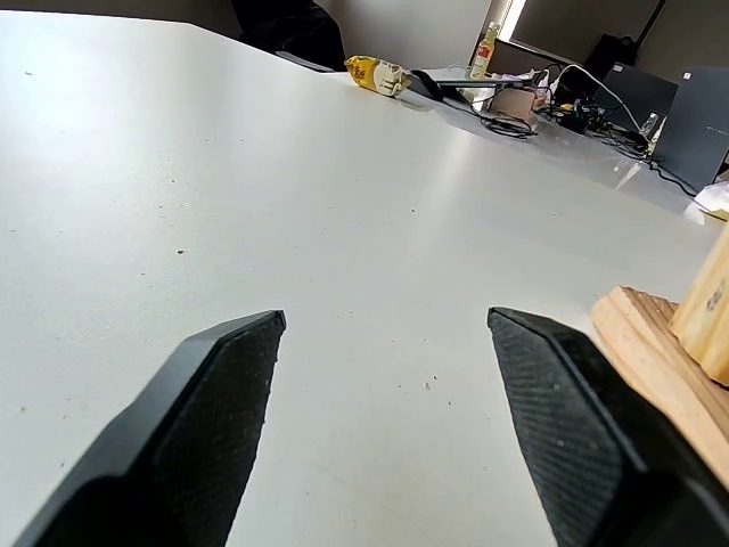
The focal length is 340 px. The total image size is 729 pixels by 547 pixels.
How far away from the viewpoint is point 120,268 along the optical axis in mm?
139

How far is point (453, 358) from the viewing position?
0.15m

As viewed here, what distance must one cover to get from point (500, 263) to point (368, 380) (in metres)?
0.14

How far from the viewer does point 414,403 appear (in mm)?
128

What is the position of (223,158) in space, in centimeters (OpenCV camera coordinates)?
(-10.4, -9.3, 23.4)

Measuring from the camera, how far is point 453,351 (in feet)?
0.51

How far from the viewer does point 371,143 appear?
0.36 metres

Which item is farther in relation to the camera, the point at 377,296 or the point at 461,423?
the point at 377,296

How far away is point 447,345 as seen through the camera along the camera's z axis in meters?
0.16

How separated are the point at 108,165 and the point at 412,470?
218 mm

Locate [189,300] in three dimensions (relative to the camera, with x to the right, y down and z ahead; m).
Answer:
(-0.074, 0.002, 0.136)

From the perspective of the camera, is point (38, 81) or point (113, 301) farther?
point (38, 81)

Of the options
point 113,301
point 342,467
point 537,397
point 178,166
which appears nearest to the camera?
point 537,397

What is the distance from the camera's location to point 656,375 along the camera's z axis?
0.502 ft

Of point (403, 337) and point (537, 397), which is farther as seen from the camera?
point (403, 337)

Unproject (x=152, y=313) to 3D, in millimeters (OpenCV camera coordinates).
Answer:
(-83, 7, 127)

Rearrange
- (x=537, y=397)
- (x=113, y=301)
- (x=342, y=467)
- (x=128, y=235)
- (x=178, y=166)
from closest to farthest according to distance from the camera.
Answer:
(x=537, y=397), (x=342, y=467), (x=113, y=301), (x=128, y=235), (x=178, y=166)

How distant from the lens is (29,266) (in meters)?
0.13

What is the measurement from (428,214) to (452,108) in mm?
543

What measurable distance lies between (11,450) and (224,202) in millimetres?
144

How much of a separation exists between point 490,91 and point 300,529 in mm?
1036

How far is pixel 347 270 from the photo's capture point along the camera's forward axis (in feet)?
0.59

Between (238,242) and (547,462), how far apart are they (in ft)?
0.52
